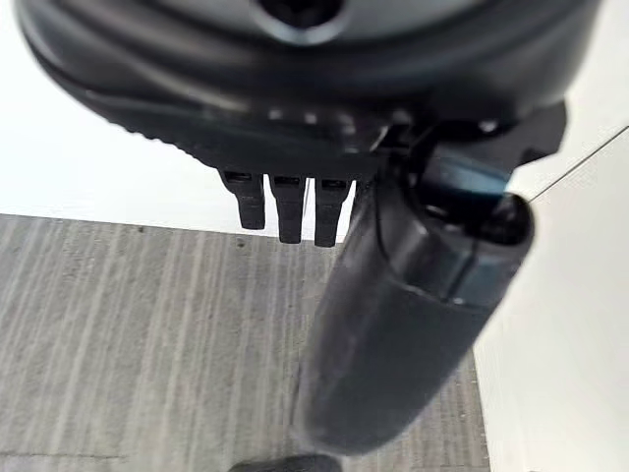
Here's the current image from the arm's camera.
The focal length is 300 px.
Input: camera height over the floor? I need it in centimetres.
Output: about 63.3 centimetres
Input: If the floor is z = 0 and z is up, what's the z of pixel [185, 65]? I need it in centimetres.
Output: about 59.9 centimetres
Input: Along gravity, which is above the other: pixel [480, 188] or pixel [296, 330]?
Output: pixel [480, 188]
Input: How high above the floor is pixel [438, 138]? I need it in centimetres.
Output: about 59.4 centimetres
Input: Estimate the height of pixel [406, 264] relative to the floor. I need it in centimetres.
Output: about 58.2 centimetres
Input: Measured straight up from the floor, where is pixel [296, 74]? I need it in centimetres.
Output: about 59.9 centimetres
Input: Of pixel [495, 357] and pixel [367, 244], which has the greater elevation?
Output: pixel [367, 244]
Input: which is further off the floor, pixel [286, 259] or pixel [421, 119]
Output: pixel [421, 119]
